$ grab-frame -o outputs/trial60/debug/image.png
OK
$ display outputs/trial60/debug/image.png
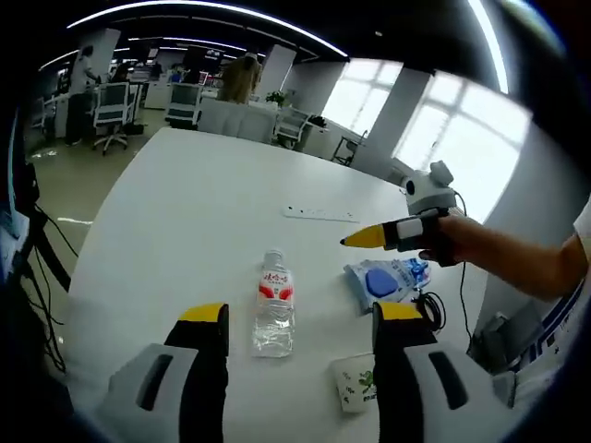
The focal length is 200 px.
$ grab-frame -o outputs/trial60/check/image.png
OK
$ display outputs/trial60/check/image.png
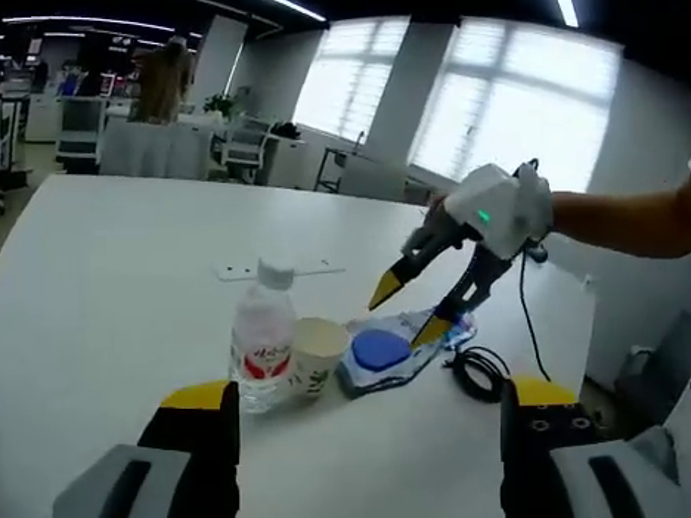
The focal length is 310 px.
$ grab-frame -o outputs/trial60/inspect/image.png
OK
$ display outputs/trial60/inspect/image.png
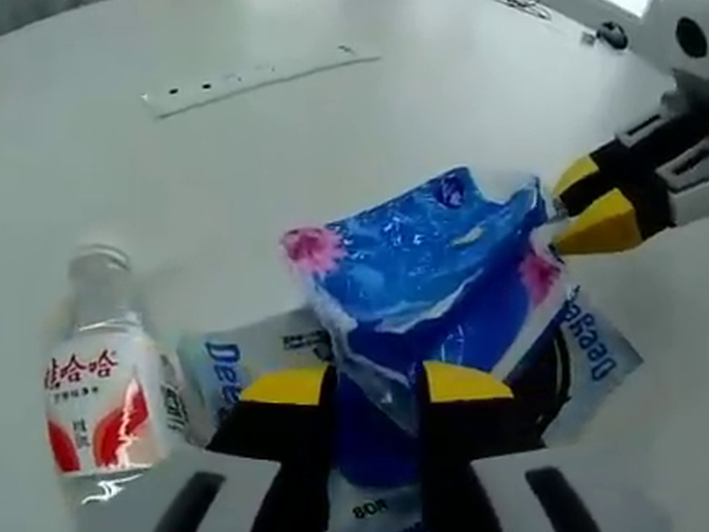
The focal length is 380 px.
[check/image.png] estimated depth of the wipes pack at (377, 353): 443 millimetres
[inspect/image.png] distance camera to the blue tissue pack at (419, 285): 137 millimetres
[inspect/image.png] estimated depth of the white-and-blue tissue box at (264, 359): 158 millimetres
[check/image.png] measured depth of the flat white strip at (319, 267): 670 millimetres
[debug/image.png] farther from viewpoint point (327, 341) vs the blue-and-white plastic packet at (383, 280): The blue-and-white plastic packet at (383, 280)
